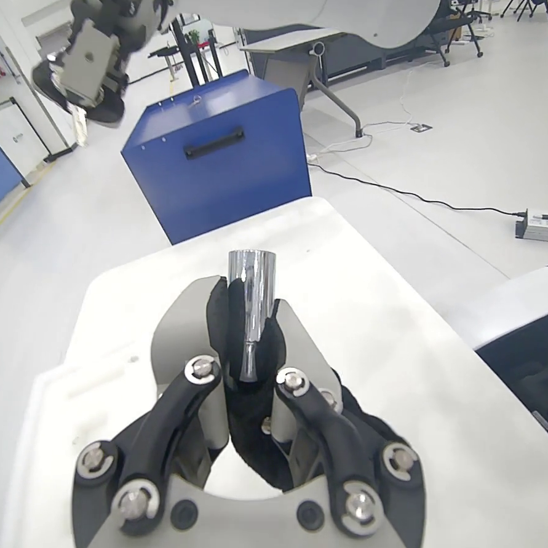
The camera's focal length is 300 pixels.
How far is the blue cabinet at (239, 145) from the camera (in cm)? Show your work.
Actual span ≈ 40.3 cm
Opposite edges: (137, 182), (301, 124)
Span in the image = √((301 − 137)² + (182 − 124)²) = 174 px
Distance from the camera = focal length × actual span ÷ span in the image = 300 × 40.3 ÷ 174 = 69.5 cm
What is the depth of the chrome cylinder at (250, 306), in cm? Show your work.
Actual span ≈ 5.2 cm
Opposite edges: (249, 381), (252, 249)
Span in the image = √((252 − 249)² + (381 − 249)²) = 132 px
Distance from the camera = focal length × actual span ÷ span in the image = 300 × 5.2 ÷ 132 = 11.8 cm
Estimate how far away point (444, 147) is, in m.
1.885
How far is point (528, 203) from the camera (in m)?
1.351
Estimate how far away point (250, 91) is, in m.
0.740
